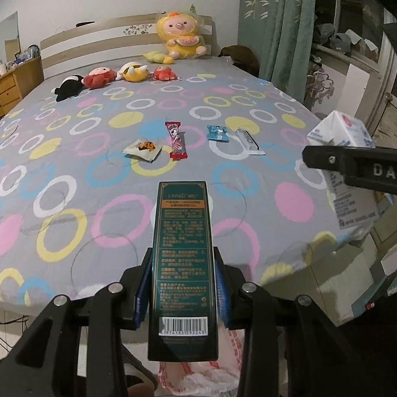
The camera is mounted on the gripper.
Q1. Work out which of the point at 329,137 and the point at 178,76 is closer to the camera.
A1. point at 329,137

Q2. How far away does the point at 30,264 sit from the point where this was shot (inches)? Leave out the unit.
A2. 8.0

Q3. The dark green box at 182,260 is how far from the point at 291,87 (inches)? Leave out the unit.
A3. 55.2

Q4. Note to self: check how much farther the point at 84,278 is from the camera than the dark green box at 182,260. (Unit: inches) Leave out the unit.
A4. 4.5

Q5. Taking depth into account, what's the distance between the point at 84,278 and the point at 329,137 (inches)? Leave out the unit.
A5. 12.7

